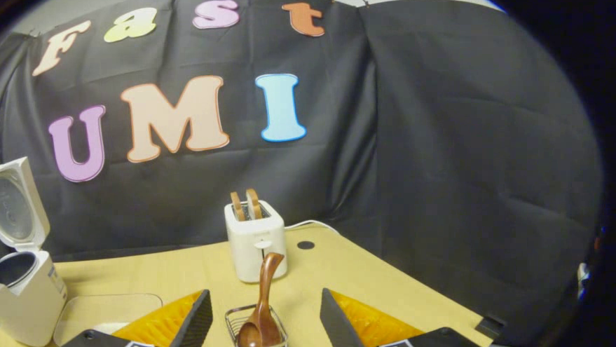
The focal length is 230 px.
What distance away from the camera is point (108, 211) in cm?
26.1

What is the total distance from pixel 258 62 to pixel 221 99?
4.25 inches

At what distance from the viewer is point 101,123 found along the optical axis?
23.7 centimetres

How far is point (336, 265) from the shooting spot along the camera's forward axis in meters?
0.261

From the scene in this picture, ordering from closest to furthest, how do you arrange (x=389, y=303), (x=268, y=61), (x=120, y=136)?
(x=389, y=303)
(x=120, y=136)
(x=268, y=61)

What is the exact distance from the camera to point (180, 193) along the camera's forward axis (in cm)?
31.5

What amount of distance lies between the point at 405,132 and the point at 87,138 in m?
0.570

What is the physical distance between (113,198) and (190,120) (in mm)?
197

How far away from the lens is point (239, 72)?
33.6 centimetres

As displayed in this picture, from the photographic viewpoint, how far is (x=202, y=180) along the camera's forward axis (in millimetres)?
328

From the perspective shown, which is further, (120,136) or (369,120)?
(369,120)

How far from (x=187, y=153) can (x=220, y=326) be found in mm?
280

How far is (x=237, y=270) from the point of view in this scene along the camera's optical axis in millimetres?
209

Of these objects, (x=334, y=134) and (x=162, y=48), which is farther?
(x=334, y=134)

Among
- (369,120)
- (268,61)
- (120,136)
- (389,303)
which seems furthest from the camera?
(369,120)

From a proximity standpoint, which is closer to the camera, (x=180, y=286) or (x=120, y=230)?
(x=180, y=286)

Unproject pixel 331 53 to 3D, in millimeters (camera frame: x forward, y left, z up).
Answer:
(413, -60, 290)

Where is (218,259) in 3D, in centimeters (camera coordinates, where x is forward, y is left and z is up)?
(26.2, 11.9, -12.9)

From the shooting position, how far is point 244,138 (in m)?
0.350

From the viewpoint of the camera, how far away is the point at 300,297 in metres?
0.196

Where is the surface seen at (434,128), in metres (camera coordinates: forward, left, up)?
(0.354, -0.230, 0.099)

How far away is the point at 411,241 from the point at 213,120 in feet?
1.467

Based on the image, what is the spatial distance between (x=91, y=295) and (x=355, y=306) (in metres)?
0.298
